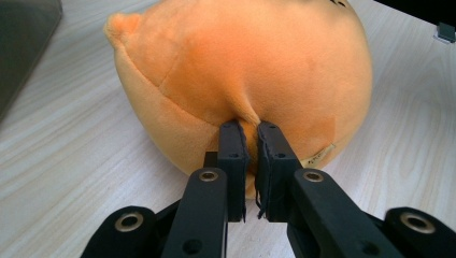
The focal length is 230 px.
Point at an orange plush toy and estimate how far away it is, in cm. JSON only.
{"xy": [279, 63], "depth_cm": 10.5}
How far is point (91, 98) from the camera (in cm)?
17.6
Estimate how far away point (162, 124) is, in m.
0.096
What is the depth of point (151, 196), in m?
0.139
